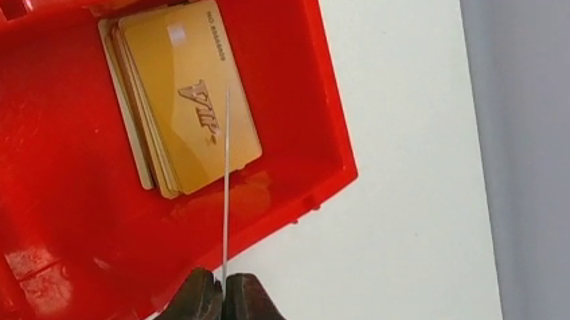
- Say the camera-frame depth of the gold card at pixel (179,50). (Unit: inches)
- roughly 9.9 inches
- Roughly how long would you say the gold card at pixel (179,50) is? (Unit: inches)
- roughly 3.4 inches
